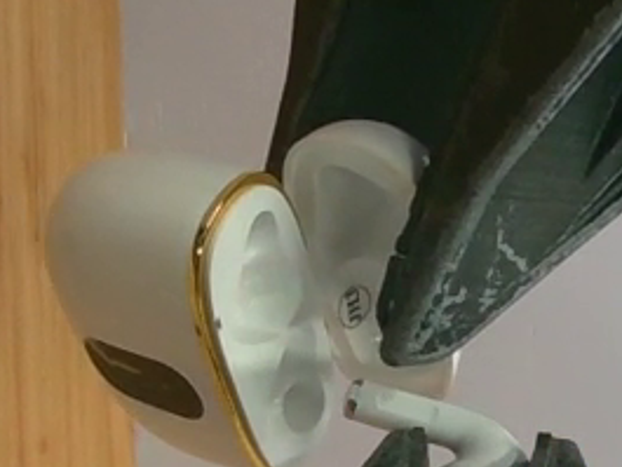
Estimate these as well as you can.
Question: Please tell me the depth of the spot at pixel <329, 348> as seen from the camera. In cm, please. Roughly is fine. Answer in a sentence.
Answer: The spot at pixel <329, 348> sits 15 cm from the camera.

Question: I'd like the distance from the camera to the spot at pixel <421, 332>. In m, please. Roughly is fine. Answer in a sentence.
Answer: From the viewpoint of this photo, the spot at pixel <421, 332> is 0.13 m away.

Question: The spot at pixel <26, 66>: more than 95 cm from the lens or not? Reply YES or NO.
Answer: NO.

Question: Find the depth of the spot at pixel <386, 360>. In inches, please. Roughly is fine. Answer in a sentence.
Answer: In this image, the depth of the spot at pixel <386, 360> is roughly 5 in.

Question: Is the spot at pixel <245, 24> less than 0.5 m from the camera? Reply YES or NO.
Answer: NO.

